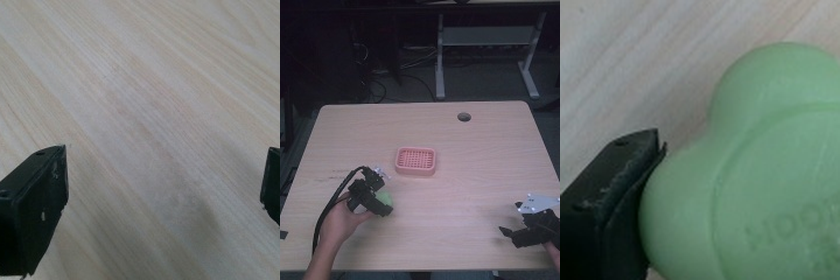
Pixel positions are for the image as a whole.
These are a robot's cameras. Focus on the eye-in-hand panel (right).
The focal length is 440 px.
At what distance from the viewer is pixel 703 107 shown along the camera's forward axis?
134mm

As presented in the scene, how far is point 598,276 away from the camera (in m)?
0.071

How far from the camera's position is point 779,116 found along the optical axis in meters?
0.071

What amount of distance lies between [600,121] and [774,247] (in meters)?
0.081

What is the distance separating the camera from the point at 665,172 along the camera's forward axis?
0.077m

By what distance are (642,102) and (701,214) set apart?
6.9 centimetres

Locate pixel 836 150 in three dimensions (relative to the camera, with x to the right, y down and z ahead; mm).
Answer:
(23, 2, 69)

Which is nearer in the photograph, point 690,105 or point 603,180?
point 603,180

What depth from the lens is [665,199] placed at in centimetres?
7.6

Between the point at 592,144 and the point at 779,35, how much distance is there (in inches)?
2.59

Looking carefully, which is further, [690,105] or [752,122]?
[690,105]

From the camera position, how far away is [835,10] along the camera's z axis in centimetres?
13.0

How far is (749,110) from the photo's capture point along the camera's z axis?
72 mm

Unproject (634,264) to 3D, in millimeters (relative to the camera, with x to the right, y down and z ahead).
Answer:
(-11, 23, 81)

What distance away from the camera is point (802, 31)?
0.131 m

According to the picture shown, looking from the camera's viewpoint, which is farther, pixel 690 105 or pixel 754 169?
pixel 690 105
